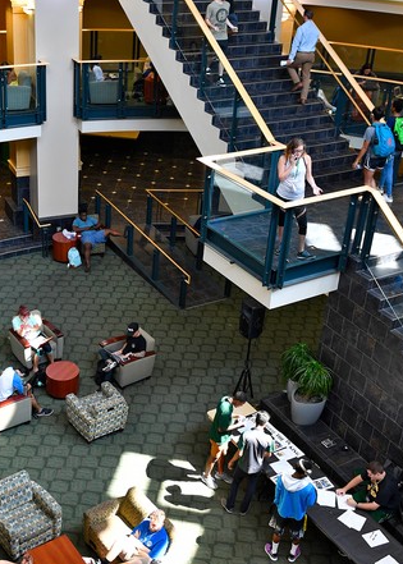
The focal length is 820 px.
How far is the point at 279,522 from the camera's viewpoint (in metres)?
9.91

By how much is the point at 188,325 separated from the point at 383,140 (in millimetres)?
5214

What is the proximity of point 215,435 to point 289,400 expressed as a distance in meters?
1.52

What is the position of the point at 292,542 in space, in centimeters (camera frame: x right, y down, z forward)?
(111, 320, 1017)

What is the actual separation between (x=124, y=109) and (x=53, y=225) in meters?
2.82

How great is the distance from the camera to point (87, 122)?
16.3 metres

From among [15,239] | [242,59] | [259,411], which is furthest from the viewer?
[15,239]

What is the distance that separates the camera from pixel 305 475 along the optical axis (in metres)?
9.55

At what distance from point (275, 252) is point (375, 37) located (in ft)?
44.4

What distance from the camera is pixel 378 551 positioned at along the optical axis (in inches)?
377

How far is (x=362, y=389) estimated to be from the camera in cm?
1109

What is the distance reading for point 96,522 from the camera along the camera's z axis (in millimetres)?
9612

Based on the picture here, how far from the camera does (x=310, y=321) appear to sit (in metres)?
15.1

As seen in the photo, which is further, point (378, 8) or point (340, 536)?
point (378, 8)

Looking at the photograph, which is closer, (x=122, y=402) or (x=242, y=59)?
(x=122, y=402)

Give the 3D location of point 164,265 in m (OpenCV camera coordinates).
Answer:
(-0.73, -0.32, 16.08)

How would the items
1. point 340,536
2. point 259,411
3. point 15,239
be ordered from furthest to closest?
point 15,239, point 259,411, point 340,536

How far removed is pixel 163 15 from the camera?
14.0 metres

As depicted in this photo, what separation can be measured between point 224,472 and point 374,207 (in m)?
4.04

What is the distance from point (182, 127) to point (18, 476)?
9016 mm

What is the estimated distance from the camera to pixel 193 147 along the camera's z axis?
896 inches

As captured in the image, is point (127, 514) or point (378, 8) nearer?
point (127, 514)

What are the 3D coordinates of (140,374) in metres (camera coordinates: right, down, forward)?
(-0.96, 1.44, 12.82)
